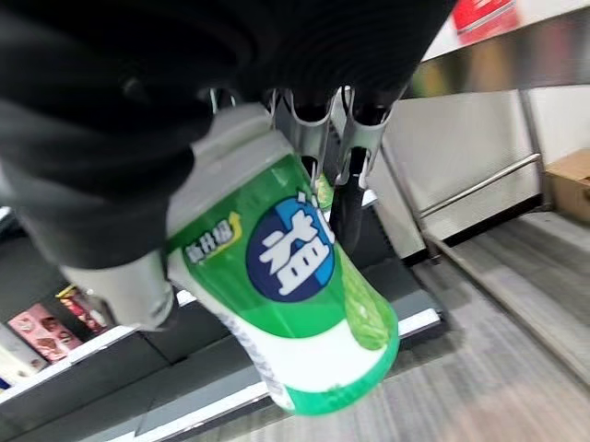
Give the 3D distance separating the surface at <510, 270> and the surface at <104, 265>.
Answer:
Approx. 136.7 cm
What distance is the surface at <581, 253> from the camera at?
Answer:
Approx. 101.0 cm
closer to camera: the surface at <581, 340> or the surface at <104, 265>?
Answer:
The surface at <104, 265>
